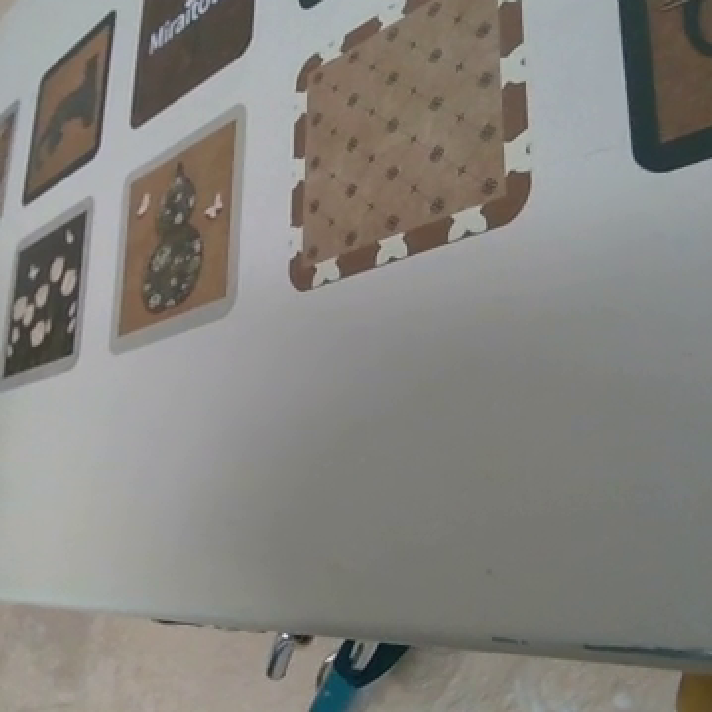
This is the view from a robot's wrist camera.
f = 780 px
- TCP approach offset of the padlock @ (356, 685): 7 centimeters
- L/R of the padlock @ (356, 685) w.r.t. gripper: Right
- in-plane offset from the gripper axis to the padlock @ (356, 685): Right by 2 centimeters, then down by 8 centimeters
